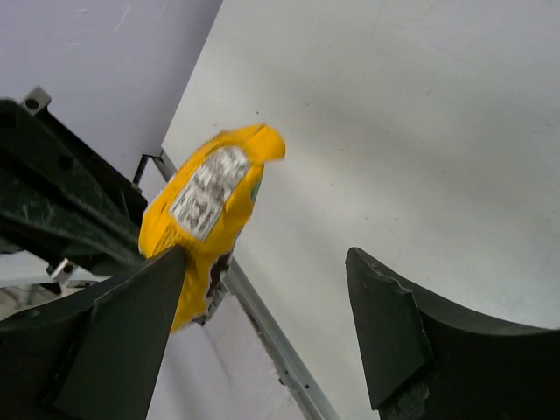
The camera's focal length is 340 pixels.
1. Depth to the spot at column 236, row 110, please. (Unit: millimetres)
597 millimetres.
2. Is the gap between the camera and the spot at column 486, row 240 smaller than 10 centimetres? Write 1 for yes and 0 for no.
0
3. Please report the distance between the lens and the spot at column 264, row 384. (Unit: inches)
19.3 inches.
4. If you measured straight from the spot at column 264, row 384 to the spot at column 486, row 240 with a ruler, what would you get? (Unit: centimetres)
35.3 centimetres.
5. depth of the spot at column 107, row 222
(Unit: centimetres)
17.9 centimetres.
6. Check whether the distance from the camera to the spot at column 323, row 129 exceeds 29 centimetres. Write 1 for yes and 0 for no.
1
